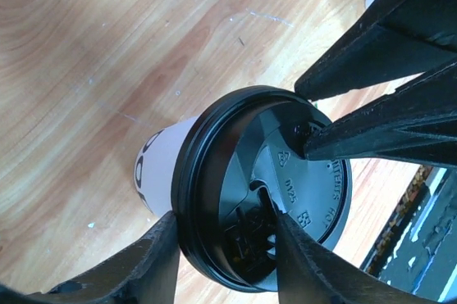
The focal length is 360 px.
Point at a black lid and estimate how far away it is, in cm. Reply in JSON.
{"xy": [246, 174], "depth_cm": 13.3}
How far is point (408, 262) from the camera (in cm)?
40.1
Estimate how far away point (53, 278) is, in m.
0.216
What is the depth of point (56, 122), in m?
0.208
